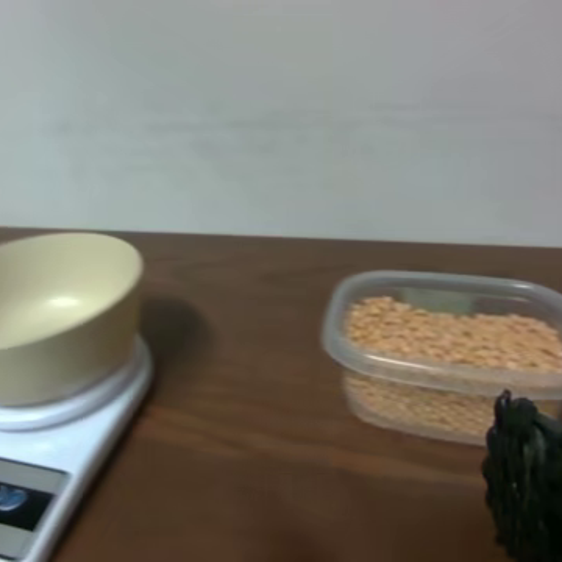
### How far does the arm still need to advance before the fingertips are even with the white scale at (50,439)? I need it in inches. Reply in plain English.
Looking down the gripper's axis, the fingertips are behind the white scale by 7.4in.

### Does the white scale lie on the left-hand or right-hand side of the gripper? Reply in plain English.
The white scale is positioned to the gripper's left.

